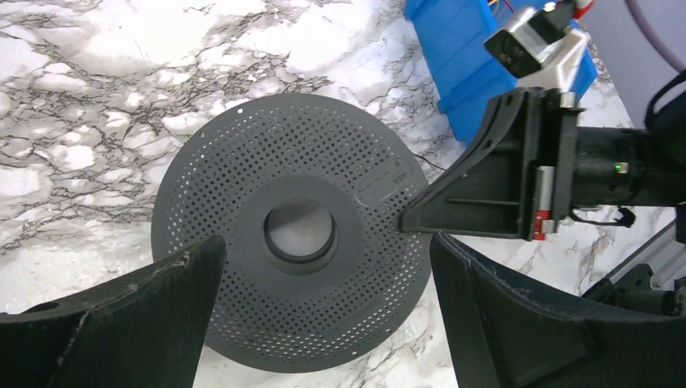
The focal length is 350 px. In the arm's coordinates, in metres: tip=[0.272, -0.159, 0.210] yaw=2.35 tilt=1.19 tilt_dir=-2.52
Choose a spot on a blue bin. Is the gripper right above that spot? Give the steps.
Blue bin: pixel (455, 23)
Where the gripper would land: (275, 266)
Offset right in the picture ≈ 0.193 m
Offset up in the picture ≈ 0.283 m
Picture right, in the arm's axes = (cos(yaw), sin(yaw)) = (cos(2.35), sin(2.35)) = (-0.703, 0.711)
Picture up, in the arm's axes = (-sin(yaw), cos(yaw)) = (-0.711, -0.703)
Move = offset right × picture right + offset up × picture up = 0.193 × (-0.703, 0.711) + 0.283 × (-0.711, -0.703) = (-0.337, -0.062) m
Target = tip + move = (0.272, -0.159) + (-0.337, -0.062) = (-0.065, -0.221) m
Distance to move = √((-0.337)² + (-0.062)²) = 0.343 m
Lined up (within 0.02 m)? 0.343 ≥ 0.02, so no
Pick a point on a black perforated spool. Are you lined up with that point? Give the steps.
Black perforated spool: pixel (296, 145)
Where the gripper would land: (275, 266)
Offset right in the picture ≈ 0.002 m
Offset up in the picture ≈ 0.078 m
Picture right, in the arm's axes = (cos(yaw), sin(yaw)) = (cos(2.35), sin(2.35)) = (-0.703, 0.711)
Picture up, in the arm's axes = (-sin(yaw), cos(yaw)) = (-0.711, -0.703)
Move = offset right × picture right + offset up × picture up = 0.002 × (-0.703, 0.711) + 0.078 × (-0.711, -0.703) = (-0.057, -0.053) m
Target = tip + move = (0.272, -0.159) + (-0.057, -0.053) = (0.215, -0.212) m
Distance to move = √((-0.057)² + (-0.053)²) = 0.078 m
Lined up (within 0.02 m)? 0.078 ≥ 0.02, so no
